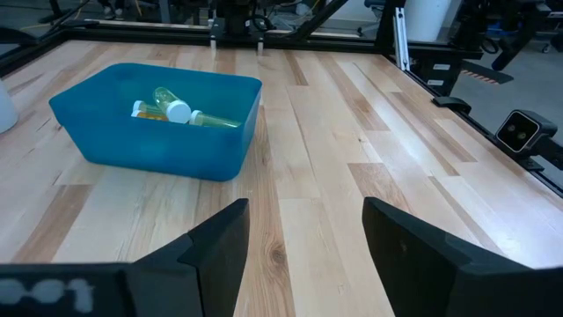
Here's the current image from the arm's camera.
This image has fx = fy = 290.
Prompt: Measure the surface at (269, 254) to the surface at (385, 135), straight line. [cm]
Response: About 25.6 centimeters.

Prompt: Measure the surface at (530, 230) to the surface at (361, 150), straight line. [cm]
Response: About 18.5 centimeters.

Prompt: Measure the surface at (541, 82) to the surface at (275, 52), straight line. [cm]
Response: About 314.9 centimeters.

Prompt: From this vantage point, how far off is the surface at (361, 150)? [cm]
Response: It's roughly 36.5 centimeters from the lens.

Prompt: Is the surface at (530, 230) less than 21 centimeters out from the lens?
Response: No

